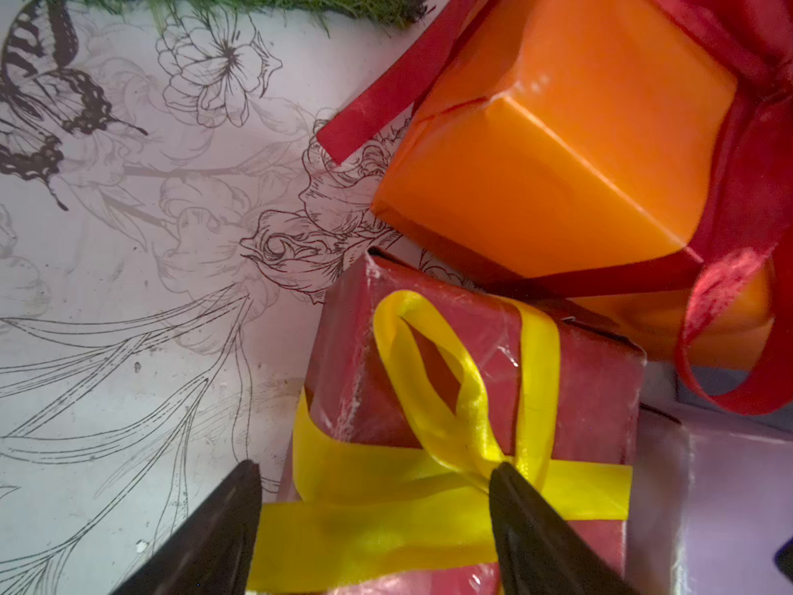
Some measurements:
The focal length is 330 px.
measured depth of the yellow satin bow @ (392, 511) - 9.5 cm
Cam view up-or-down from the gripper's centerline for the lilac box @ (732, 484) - down
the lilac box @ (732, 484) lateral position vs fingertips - 16.6 cm right
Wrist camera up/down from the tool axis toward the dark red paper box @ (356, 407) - up
